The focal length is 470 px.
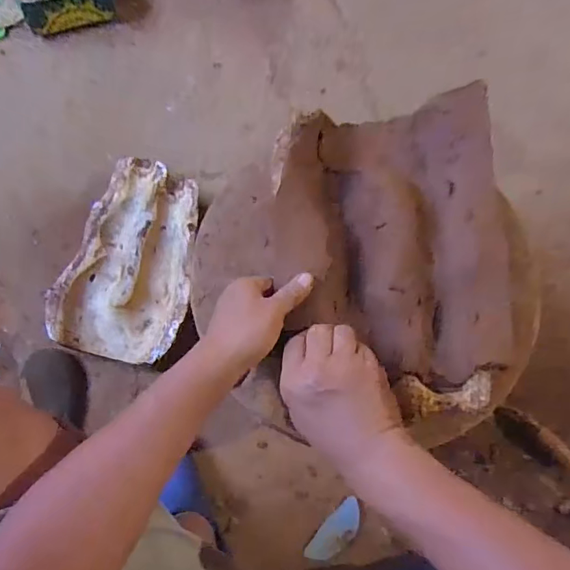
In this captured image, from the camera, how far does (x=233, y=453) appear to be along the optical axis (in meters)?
0.743

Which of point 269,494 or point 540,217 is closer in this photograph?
point 269,494

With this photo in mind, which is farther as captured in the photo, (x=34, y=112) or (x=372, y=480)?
(x=34, y=112)

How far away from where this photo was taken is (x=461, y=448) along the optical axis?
0.810 meters

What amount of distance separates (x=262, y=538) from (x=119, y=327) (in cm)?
43.0

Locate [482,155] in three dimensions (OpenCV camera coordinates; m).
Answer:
(0.205, -0.130, 0.554)

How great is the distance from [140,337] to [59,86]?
0.535 meters

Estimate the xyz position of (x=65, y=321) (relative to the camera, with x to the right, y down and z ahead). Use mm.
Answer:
(-374, 65, 751)

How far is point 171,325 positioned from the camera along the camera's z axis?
0.725 m

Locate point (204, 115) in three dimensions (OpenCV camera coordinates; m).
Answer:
(-0.169, -0.329, 0.980)

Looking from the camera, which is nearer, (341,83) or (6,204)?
(6,204)

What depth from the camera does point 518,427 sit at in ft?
2.606

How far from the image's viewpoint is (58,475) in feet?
1.043

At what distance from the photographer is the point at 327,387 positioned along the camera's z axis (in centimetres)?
37.9

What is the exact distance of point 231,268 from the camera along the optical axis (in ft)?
1.838

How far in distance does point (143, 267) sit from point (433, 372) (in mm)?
516

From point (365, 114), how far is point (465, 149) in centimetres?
46.1

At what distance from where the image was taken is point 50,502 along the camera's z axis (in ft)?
0.992

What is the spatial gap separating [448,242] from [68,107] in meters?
0.767

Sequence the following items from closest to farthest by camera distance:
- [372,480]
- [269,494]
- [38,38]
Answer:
[372,480] < [269,494] < [38,38]

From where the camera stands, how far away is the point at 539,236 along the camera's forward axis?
0.952 metres

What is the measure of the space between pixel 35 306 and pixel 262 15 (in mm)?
747

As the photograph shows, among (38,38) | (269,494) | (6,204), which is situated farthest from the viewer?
(38,38)
